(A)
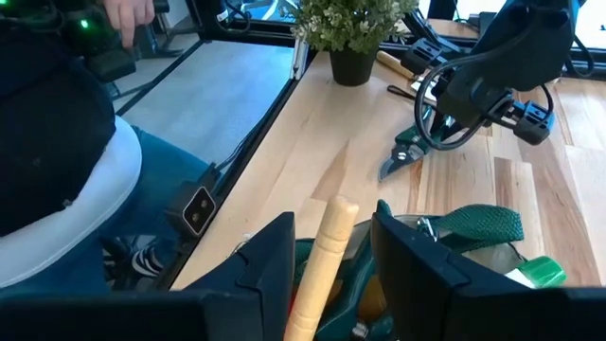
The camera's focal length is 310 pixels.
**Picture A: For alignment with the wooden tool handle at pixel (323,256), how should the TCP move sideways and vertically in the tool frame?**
left 0.4 centimetres and down 3.4 centimetres

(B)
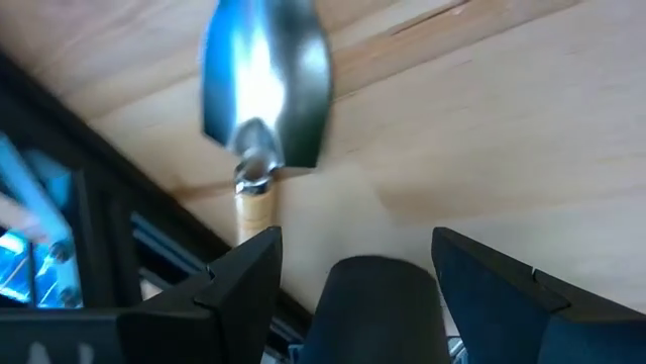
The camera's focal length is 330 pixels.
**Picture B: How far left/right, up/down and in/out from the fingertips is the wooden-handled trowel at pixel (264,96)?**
left 3.0 centimetres, up 4.6 centimetres and forward 1.5 centimetres

